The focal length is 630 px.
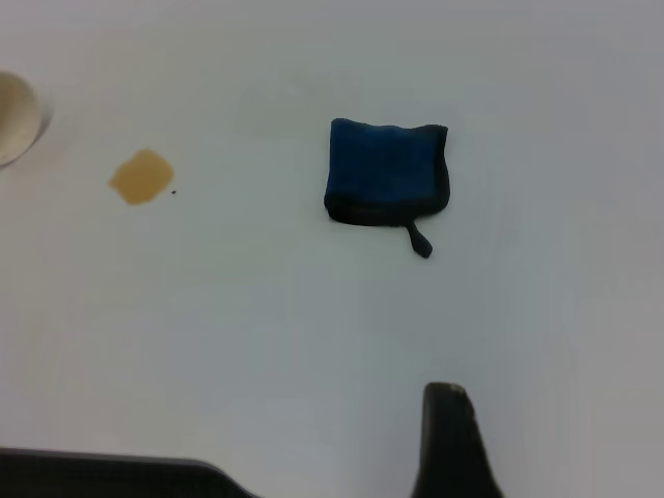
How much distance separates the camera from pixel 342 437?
0.456 meters

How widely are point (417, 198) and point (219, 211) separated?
18.0 centimetres

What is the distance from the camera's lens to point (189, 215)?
57.7 centimetres

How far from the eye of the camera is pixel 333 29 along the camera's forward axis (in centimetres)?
71.8

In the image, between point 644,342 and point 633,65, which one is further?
point 633,65

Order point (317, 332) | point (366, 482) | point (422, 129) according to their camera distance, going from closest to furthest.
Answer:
point (366, 482) → point (317, 332) → point (422, 129)

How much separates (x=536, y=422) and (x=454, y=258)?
0.487 ft

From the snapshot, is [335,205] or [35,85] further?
[35,85]

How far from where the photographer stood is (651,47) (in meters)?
0.680

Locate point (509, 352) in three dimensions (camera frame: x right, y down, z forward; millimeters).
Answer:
(141, 75, 487)

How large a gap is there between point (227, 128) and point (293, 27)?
0.169 meters

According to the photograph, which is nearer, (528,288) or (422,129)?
(528,288)

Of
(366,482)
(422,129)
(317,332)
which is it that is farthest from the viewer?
(422,129)

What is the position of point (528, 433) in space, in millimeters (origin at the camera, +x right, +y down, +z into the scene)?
(143, 127, 451)

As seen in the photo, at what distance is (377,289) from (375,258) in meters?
0.031

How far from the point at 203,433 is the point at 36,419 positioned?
12.7cm

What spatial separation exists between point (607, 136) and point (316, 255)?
30.6cm

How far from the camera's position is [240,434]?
462 mm

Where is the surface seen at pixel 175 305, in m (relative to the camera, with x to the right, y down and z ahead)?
(-0.125, 0.043, 0.525)

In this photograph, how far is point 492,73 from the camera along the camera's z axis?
667 mm

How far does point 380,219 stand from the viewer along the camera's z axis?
0.560 m

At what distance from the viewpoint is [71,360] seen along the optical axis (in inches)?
19.76

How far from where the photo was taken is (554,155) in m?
0.598
